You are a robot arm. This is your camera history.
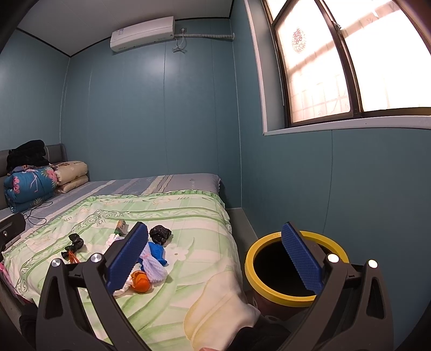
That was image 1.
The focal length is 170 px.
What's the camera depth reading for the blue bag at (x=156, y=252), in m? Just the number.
0.40

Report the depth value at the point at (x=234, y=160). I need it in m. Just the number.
1.92

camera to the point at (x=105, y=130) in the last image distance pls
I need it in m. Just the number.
1.77

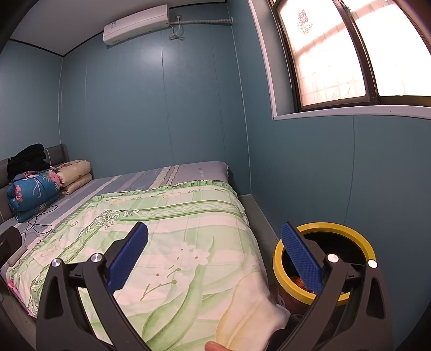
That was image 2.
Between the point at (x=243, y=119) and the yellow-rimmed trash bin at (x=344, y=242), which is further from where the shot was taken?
point at (x=243, y=119)

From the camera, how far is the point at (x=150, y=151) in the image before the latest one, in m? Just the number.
1.86

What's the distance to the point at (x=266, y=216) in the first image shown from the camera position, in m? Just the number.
1.11

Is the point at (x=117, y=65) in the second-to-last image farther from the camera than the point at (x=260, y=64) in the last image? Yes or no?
Yes

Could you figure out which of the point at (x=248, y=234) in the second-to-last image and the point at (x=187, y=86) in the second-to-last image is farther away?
point at (x=187, y=86) in the second-to-last image

